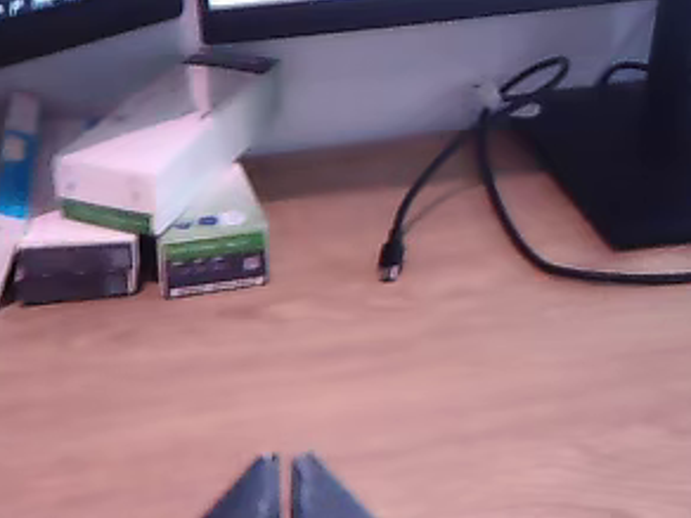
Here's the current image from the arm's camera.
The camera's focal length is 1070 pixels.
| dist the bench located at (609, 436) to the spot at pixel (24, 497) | 21 centimetres |
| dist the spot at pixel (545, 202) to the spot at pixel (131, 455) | 26 centimetres |
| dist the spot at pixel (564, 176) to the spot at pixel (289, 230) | 15 centimetres |
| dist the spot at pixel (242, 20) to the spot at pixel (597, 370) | 21 centimetres |
